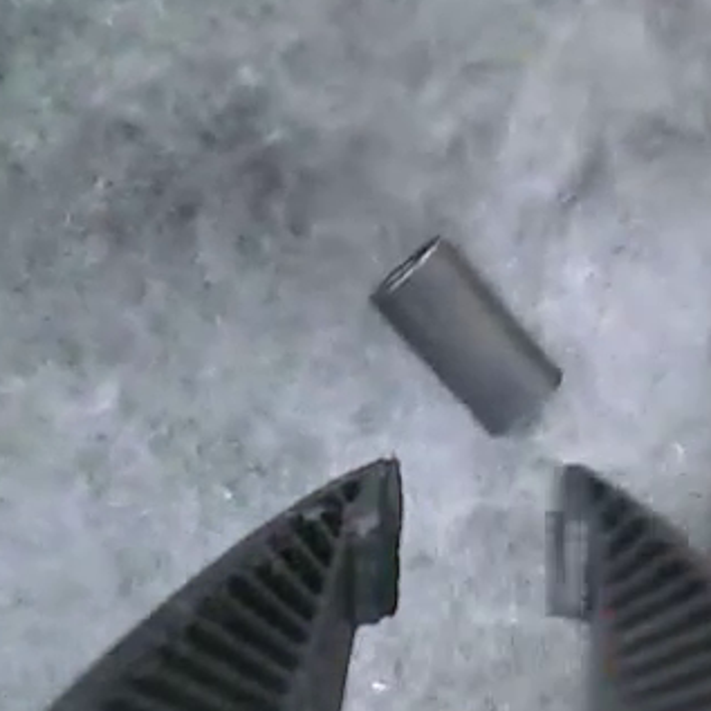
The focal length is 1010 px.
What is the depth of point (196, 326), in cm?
18.0
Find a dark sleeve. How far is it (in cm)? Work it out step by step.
Pixel: (463, 335)
Endpoints: (404, 263), (537, 418)
Size in the image = sqrt((537 - 404)^2 + (418 - 263)^2) = 204 px
Real size ≈ 3.9 cm
Depth = focal length * real size / size in the image = 1010 * 3.9 / 204 = 19.3 cm
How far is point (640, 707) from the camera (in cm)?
8.7
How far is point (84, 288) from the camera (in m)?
0.18
